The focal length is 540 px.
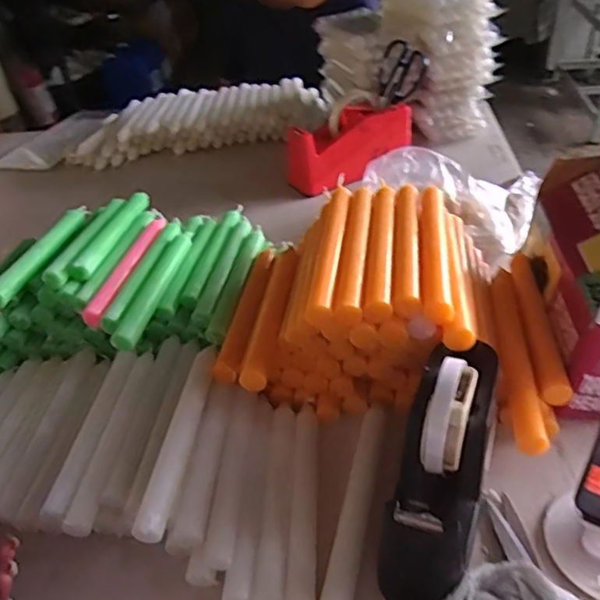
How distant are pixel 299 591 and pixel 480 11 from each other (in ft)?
2.932

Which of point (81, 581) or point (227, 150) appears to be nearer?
point (81, 581)

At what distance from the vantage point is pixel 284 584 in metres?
0.377

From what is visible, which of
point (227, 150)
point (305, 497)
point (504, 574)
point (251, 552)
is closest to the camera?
point (504, 574)

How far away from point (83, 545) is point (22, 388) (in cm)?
20.8

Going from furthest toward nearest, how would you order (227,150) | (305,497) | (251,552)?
(227,150) > (305,497) > (251,552)

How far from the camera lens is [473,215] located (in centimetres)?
72.1

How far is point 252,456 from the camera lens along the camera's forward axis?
0.459 meters

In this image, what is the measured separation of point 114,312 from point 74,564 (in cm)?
24.0

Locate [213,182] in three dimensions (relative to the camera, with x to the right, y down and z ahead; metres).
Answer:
(-0.167, -0.223, 1.062)

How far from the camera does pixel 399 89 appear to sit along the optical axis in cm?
91.0

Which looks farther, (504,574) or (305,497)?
(305,497)

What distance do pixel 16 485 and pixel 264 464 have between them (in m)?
0.218

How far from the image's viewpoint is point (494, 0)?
0.917m

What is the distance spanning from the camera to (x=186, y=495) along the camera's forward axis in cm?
41.0

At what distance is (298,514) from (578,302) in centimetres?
30.0

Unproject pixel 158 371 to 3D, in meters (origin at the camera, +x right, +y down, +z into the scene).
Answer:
(-0.141, 0.072, 0.539)

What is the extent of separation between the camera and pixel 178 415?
0.459 m

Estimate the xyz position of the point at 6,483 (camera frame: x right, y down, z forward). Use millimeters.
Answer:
(-258, 162, 468)

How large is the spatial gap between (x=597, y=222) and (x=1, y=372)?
0.630 metres

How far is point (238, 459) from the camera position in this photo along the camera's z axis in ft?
1.481

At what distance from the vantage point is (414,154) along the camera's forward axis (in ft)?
2.504

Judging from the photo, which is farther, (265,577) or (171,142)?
(171,142)
